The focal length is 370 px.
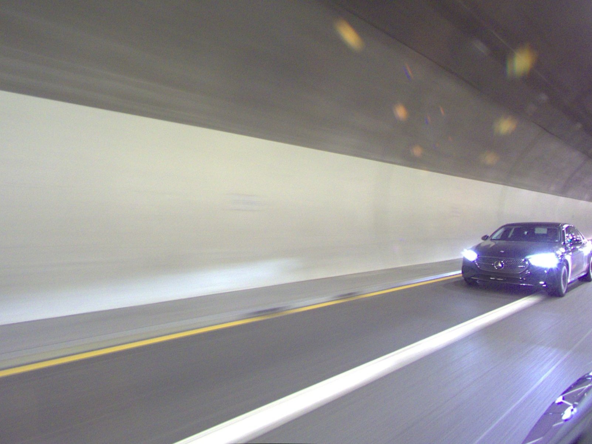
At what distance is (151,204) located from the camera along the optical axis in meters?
6.19

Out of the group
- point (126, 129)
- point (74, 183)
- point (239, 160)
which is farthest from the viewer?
point (239, 160)

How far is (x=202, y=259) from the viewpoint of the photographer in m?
6.73

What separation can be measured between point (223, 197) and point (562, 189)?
24.9 meters

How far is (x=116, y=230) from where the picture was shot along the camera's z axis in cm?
576

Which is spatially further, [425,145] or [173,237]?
[425,145]

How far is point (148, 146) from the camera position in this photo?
606cm

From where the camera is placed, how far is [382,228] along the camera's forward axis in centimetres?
1092

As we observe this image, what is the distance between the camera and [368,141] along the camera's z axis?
32.4ft

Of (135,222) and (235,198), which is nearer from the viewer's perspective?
(135,222)

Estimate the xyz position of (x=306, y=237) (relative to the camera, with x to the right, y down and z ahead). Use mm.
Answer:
(240, 356, 8690)

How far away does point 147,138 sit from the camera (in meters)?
5.99

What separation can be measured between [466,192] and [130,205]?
13020 mm

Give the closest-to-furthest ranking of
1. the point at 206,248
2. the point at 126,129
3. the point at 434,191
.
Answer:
the point at 126,129 < the point at 206,248 < the point at 434,191

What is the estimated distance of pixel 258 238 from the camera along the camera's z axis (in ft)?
25.2

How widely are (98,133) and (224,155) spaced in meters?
2.32

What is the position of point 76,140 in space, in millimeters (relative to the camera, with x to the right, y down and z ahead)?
(-3303, -1174, 5310)

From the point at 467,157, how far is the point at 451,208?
6.12 ft

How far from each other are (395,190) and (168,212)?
288 inches

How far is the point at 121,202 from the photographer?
5843 mm

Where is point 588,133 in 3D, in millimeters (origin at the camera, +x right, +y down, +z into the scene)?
(15134, -4415, 20012)

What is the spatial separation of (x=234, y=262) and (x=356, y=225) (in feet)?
13.6

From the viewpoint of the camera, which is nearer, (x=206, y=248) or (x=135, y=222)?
(x=135, y=222)
